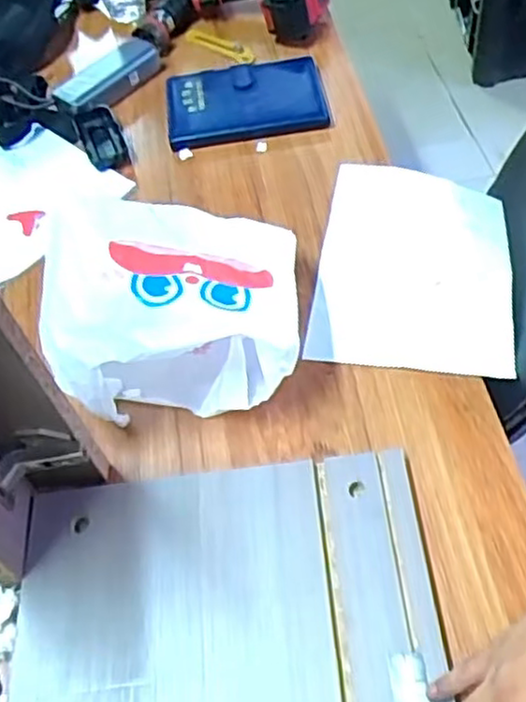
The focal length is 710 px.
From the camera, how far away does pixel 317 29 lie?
1.01 meters

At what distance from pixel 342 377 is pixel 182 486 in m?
0.19

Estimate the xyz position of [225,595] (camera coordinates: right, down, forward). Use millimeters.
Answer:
(-30, 195, 582)

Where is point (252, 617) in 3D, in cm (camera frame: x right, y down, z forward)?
(-0.8, 20.8, 57.1)

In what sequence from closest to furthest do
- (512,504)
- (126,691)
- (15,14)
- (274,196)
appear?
(126,691) < (512,504) < (274,196) < (15,14)

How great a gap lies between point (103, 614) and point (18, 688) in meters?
0.08

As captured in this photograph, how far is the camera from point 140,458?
67.4 centimetres

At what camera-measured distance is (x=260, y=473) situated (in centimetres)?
63.7

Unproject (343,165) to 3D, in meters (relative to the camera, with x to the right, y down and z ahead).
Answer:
(0.098, -0.229, 0.852)

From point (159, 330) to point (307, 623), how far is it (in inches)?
10.34

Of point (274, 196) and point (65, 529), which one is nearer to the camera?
point (65, 529)

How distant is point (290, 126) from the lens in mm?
900

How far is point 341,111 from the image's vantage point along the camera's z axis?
0.91 meters

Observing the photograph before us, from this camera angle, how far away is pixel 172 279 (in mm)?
629

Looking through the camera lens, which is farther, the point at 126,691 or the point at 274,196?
the point at 274,196

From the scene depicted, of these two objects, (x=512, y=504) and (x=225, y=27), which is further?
(x=225, y=27)

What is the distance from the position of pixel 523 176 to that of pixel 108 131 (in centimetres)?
53.3

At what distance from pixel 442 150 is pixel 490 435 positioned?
1433 millimetres

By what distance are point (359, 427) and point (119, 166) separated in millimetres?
471

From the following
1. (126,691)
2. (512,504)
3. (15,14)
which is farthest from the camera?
(15,14)

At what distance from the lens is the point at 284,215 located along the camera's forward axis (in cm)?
82.5

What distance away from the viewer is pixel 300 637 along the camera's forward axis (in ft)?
1.84

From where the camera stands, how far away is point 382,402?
679 millimetres
